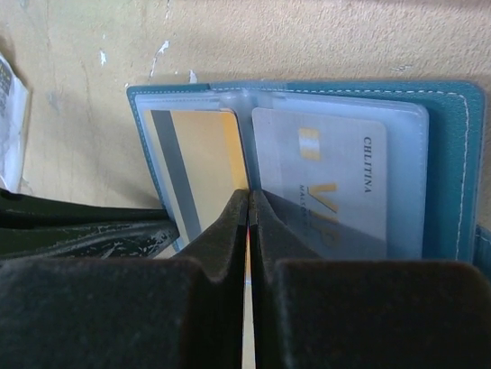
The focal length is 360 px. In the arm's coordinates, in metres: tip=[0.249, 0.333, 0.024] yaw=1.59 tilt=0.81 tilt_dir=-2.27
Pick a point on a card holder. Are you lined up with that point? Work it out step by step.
Card holder: at (451, 168)
Where the gripper would land if lowered vertically: (264, 186)
Gap right in the image ≈ 0.072 m
Gap up in the image ≈ 0.032 m
Image right, in the arm's axes = (cos(yaw), sin(yaw)) = (cos(1.59), sin(1.59)) = (-0.019, 1.000)
Image up, in the arm's axes = (-sin(yaw), cos(yaw)) = (-1.000, -0.019)
Move = gap right × image right + gap up × image up = 0.072 × (-0.019, 1.000) + 0.032 × (-1.000, -0.019) = (-0.033, 0.071) m
Goal = tip + move = (0.249, 0.333) + (-0.033, 0.071) = (0.216, 0.404) m
Length of the move = √((-0.033)² + 0.071²) = 0.078 m
Lined up (within 0.02 m)? 0.078 ≥ 0.02, so no
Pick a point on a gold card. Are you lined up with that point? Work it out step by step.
Gold card: at (204, 154)
Where the gripper would land if lowered vertically: (264, 186)
Gap right in the image ≈ -0.022 m
Gap up in the image ≈ 0.014 m
Image right, in the arm's axes = (cos(yaw), sin(yaw)) = (cos(1.59), sin(1.59)) = (-0.019, 1.000)
Image up, in the arm's axes = (-sin(yaw), cos(yaw)) = (-1.000, -0.019)
Move = gap right × image right + gap up × image up = -0.022 × (-0.019, 1.000) + 0.014 × (-1.000, -0.019) = (-0.014, -0.022) m
Goal = tip + move = (0.249, 0.333) + (-0.014, -0.022) = (0.235, 0.311) m
Length of the move = √((-0.014)² + (-0.022)²) = 0.026 m
Lined up (within 0.02 m)? 0.026 ≥ 0.02, so no
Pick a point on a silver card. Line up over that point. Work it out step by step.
Silver card: at (336, 181)
Where the gripper would land if lowered vertically: (264, 186)
Gap right in the image ≈ 0.039 m
Gap up in the image ≈ 0.019 m
Image right, in the arm's axes = (cos(yaw), sin(yaw)) = (cos(1.59), sin(1.59)) = (-0.019, 1.000)
Image up, in the arm's axes = (-sin(yaw), cos(yaw)) = (-1.000, -0.019)
Move = gap right × image right + gap up × image up = 0.039 × (-0.019, 1.000) + 0.019 × (-1.000, -0.019) = (-0.020, 0.039) m
Goal = tip + move = (0.249, 0.333) + (-0.020, 0.039) = (0.229, 0.372) m
Length of the move = √((-0.020)² + 0.039²) = 0.044 m
Lined up to begin with (within 0.02 m)? 0.044 ≥ 0.02, so no
